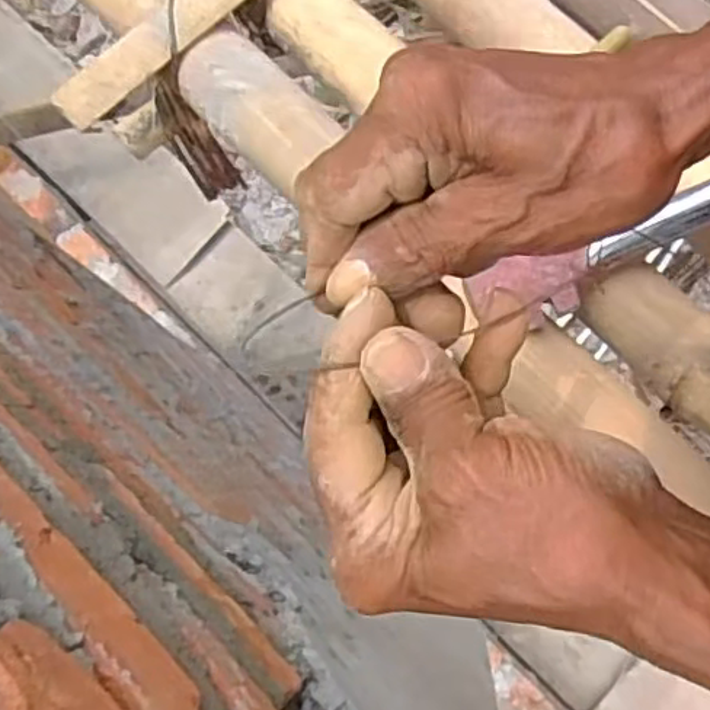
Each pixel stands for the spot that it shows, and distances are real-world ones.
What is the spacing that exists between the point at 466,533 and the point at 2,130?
1.673 m

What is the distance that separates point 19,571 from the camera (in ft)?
1.033

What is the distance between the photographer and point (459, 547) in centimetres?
22.8

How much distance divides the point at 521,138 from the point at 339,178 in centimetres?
5.2

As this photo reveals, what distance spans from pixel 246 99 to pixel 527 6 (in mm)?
196

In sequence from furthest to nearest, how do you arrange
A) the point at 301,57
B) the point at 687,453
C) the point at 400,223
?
the point at 301,57 > the point at 687,453 > the point at 400,223

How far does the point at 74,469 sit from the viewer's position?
0.444 meters

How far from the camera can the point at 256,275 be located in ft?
9.521

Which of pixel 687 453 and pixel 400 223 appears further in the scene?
pixel 687 453

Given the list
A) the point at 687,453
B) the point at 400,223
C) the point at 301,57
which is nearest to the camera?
the point at 400,223

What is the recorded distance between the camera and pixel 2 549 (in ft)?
1.041

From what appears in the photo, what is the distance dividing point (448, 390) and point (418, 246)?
0.142 feet

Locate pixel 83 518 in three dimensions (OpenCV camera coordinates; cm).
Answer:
(-11.1, 6.8, 38.6)

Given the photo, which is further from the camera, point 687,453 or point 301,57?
point 301,57

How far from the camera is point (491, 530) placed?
22.3 cm

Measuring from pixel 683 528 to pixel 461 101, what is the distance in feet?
0.446

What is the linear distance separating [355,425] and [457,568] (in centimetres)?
4.9

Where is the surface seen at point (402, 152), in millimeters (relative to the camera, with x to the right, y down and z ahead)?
(14, -56, 232)

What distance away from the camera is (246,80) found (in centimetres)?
55.7

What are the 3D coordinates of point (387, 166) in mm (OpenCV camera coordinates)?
(10, -53, 235)

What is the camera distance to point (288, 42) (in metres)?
0.591

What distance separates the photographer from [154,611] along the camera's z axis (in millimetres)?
366
